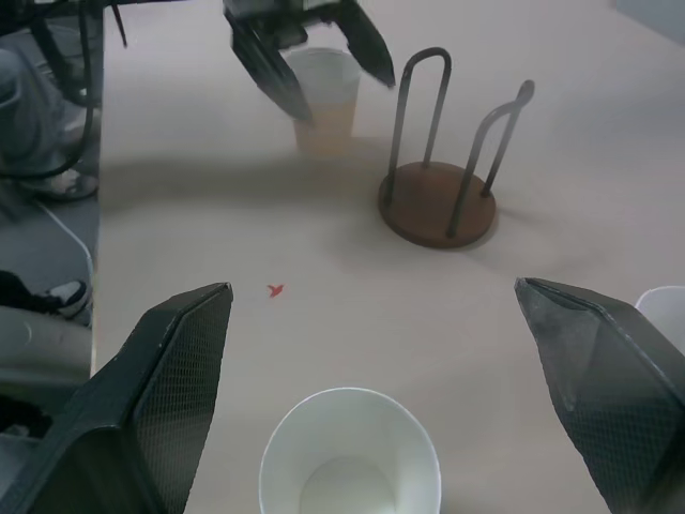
Please report the distance between the lens and the spot at pixel [425, 446]. Answer in mm. Tell me briefly.
About 180 mm.

Please report the distance between the lens and the spot at pixel [336, 79]. Answer in mm. Tell me briefly.
About 366 mm.

Please report the distance between the lens and the spot at pixel [127, 390]. Answer in mm. Tell me briefly.
About 60 mm.

Please report the distance between the lens and the spot at pixel [645, 417]. Answer in mm. Tell me briefly.
About 62 mm.

Please report the distance between the lens and the spot at pixel [393, 201]. Answer in mm. Tell me briefly.
About 372 mm.

Please report the distance between the lens and the spot at pixel [397, 269]. Answer in mm. Tell me briefly.
About 336 mm.

Estimate how far from the lens the spot at pixel [112, 210] is. Answer in mm. Tell me briefly.
369 mm from the camera.

